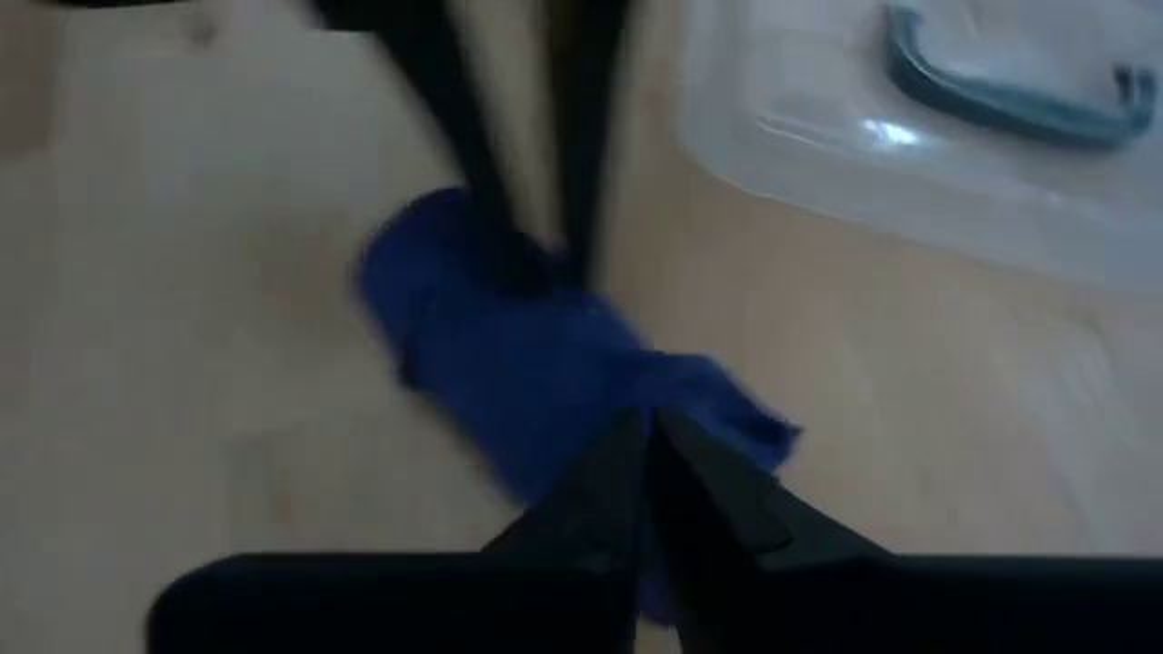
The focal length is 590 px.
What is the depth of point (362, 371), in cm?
15.5
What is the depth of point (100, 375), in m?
0.147
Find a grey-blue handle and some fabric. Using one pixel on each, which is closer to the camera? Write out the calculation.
Grey-blue handle: at (1023, 111), depth ≈ 21.6 cm
Fabric: at (538, 364), depth ≈ 12.6 cm
Compare the depths: 12.6 < 21.6
Closer: fabric
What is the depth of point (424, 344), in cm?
13.3
